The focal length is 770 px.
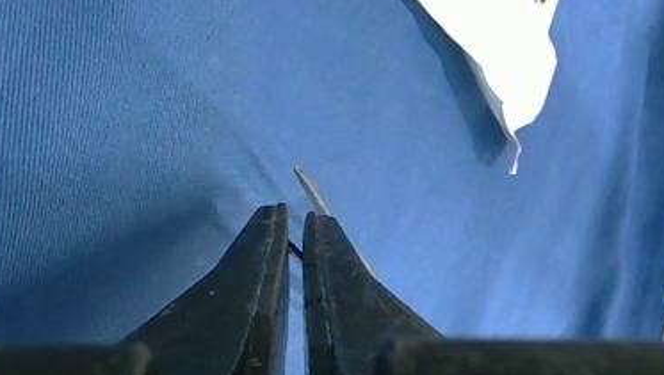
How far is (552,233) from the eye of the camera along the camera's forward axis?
312 mm

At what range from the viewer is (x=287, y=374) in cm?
18.0

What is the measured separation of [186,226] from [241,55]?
0.034 meters

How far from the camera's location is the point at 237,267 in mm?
111

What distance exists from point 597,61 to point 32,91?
26.2 centimetres

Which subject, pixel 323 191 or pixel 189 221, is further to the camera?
pixel 323 191

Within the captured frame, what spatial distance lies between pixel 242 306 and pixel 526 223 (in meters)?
0.207

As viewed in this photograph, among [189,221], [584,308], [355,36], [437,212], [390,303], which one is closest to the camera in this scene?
[390,303]

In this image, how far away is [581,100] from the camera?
31.4 cm

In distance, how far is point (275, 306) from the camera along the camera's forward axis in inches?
4.27

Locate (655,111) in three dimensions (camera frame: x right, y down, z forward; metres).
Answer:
(0.161, -0.038, 0.386)

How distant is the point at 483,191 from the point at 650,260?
0.162 meters

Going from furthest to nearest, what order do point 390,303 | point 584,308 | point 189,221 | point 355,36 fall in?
point 584,308
point 355,36
point 189,221
point 390,303

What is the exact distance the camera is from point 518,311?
11.68 inches

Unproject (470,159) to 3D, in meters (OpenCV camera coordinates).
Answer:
(0.043, -0.009, 0.240)

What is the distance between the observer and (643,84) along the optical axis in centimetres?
37.8

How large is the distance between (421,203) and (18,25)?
133 millimetres

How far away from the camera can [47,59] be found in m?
0.112

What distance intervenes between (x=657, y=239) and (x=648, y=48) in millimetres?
92

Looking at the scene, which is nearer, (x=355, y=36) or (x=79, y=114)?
(x=79, y=114)

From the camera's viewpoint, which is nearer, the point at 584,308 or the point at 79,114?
the point at 79,114

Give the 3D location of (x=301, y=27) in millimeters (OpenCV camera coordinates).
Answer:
(-6, -34, 161)

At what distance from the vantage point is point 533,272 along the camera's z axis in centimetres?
30.2
